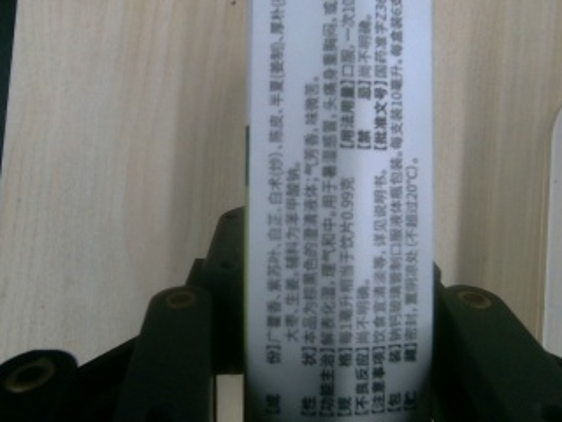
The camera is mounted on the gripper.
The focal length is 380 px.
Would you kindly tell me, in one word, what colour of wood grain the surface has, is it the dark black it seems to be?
Beige
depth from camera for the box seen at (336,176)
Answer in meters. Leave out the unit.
0.065
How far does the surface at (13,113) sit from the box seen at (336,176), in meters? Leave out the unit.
0.136
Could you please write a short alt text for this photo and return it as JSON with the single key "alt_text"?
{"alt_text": "A white package printed with Chinese text, seen close up between dark gripper fingers above a light wood-grain surface"}
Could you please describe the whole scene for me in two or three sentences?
A white package covered in dark Chinese print stands out in the middle of the view, with its text running sideways. Black gripper parts with round, brownish fittings appear on both sides of it near the bottom. Behind them is a pale wood-grain surface, with a whitish object partly visible at the right edge.
